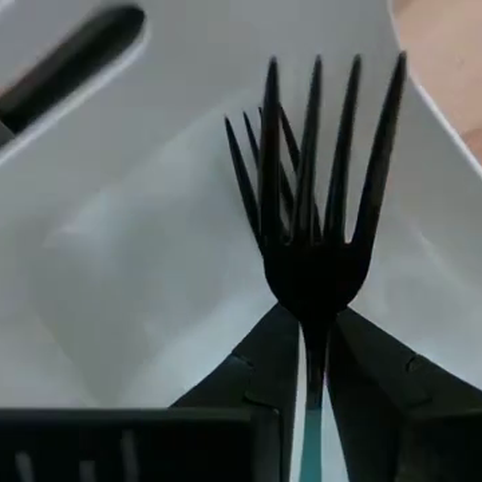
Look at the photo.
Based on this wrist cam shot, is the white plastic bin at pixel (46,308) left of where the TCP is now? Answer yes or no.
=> Yes.
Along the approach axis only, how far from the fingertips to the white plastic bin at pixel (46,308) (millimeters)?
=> That'd be 35 mm.
